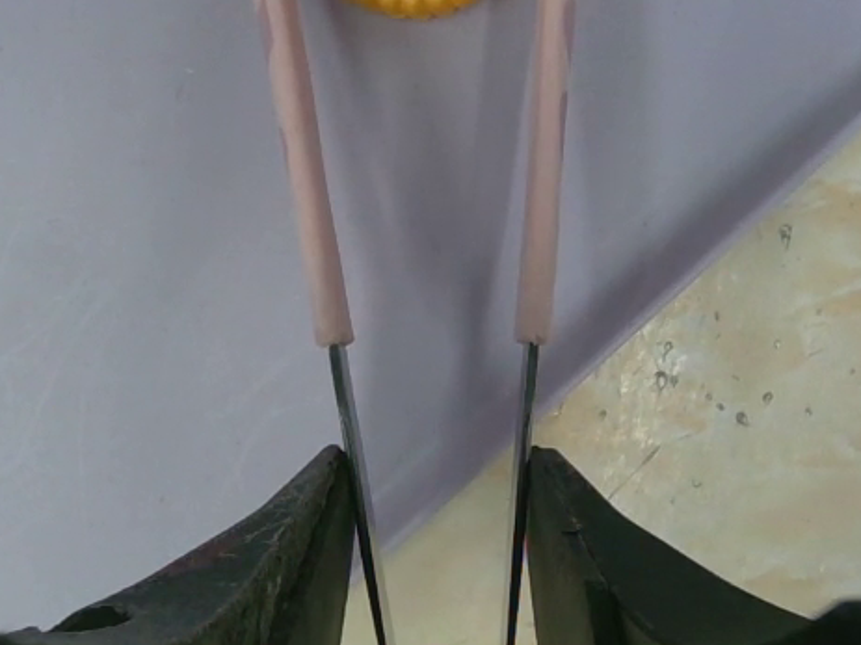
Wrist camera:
Prompt: Give me the side offset to the lilac plastic tray at pixel <2, 372>, measured from the fingertips.
Response: 10.0 cm left.

Prompt: Robot, how far forward along the gripper's axis is the lilac plastic tray at pixel <2, 372> from your fingertips?
Response: Approx. 3.2 cm.

